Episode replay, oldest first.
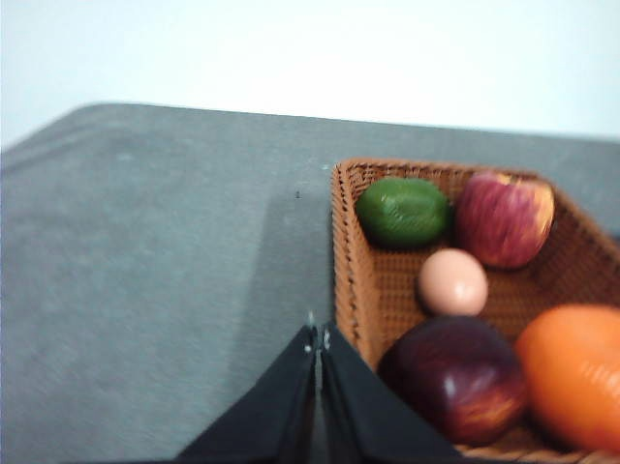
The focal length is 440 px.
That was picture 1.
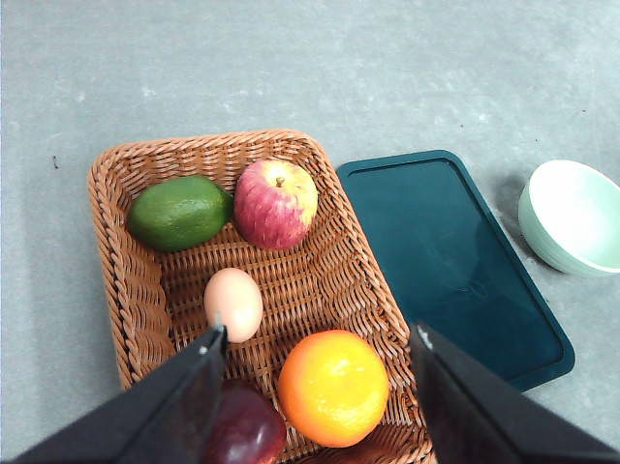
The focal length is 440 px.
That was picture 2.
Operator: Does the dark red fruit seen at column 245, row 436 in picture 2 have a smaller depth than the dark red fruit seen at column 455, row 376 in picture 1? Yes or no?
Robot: No.
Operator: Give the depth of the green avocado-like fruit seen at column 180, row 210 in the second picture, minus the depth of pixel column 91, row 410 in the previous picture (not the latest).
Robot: 10.9 cm.
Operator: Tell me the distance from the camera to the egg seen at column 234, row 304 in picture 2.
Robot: 32.7 cm.
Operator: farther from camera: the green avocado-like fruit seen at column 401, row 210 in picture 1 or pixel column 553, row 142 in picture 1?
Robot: Pixel column 553, row 142 in picture 1.
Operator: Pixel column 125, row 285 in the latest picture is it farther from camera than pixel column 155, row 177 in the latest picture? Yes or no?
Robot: No.
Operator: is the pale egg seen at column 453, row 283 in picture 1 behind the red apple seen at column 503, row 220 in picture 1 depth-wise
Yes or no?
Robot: No.
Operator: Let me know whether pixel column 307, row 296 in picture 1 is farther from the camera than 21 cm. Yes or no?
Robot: Yes.
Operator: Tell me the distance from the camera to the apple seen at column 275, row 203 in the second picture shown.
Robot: 34.6 cm.
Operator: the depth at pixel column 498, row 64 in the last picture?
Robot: 66.7 cm.
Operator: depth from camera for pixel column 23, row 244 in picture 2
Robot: 36.4 cm.
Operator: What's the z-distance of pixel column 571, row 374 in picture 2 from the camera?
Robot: 42.1 cm.
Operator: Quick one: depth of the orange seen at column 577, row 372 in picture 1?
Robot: 20.4 cm.
